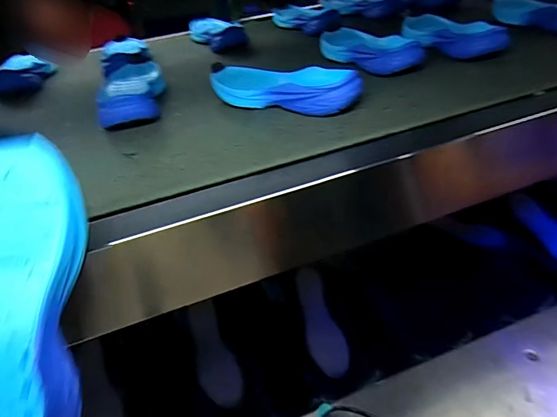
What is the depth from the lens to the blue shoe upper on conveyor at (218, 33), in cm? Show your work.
Edges: (188, 30), (248, 41)
Actual size across the view ≈ 13.5 cm
Size in the image = sqrt((248 - 188)^2 + (41 - 30)^2) = 61 px
Focal length ≈ 400 px
Depth = focal length * actual size / size in the image = 400 * 13.5 / 61 = 88.5 cm
